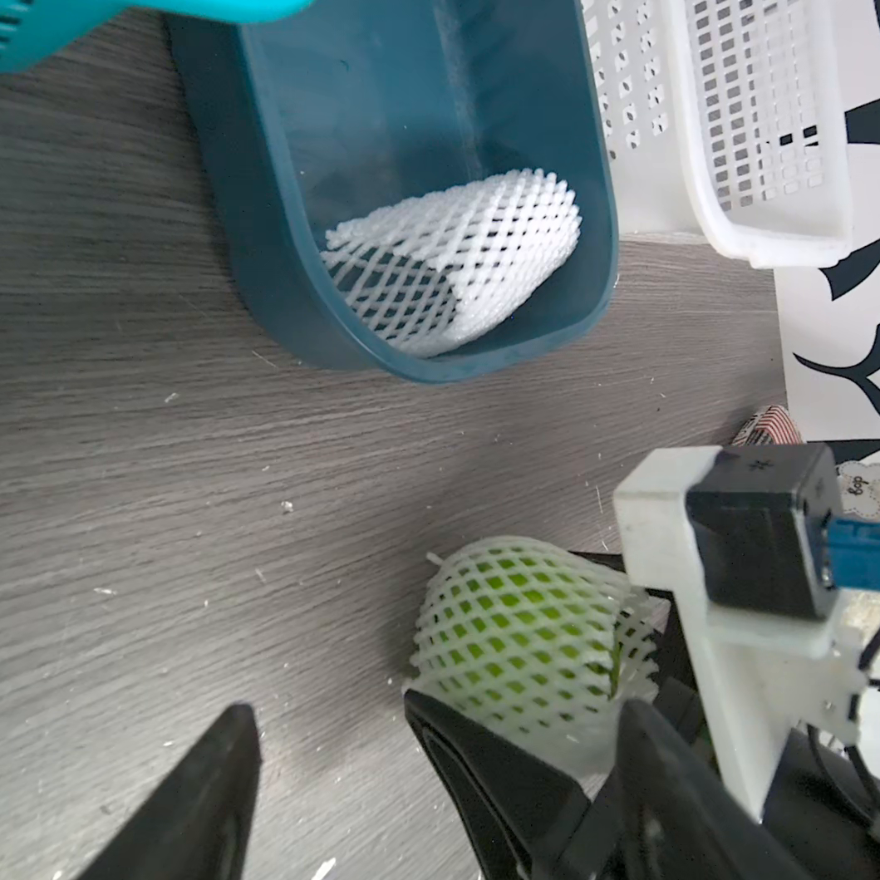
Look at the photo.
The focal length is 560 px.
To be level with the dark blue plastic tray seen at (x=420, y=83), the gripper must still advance 0.226 m.
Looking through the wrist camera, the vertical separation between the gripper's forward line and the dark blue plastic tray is 0.101 m up.
